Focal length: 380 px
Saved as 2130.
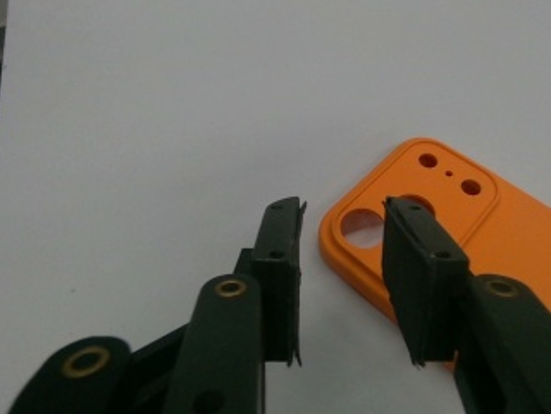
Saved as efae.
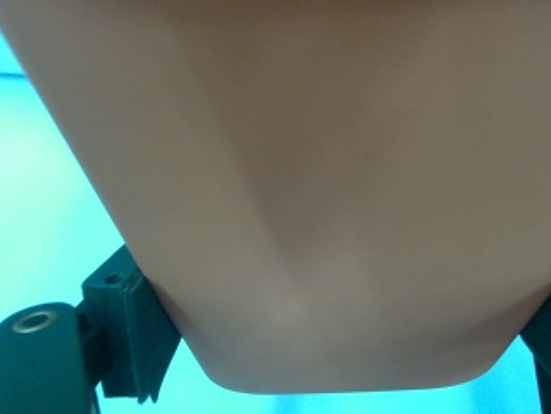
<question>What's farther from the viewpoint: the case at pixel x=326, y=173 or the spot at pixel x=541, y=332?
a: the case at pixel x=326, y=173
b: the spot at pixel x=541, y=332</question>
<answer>b</answer>
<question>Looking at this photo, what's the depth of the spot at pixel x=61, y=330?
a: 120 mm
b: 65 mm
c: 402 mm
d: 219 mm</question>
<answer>b</answer>
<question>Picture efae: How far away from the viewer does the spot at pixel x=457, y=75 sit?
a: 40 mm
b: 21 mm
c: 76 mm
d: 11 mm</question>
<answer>a</answer>
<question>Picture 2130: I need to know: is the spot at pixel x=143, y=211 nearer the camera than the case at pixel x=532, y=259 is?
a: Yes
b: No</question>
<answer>b</answer>
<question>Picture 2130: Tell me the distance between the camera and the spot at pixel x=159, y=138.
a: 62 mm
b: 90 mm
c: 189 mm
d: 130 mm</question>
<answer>c</answer>
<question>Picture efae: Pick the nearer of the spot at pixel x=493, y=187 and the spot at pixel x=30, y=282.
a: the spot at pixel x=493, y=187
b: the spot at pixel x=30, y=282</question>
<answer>a</answer>
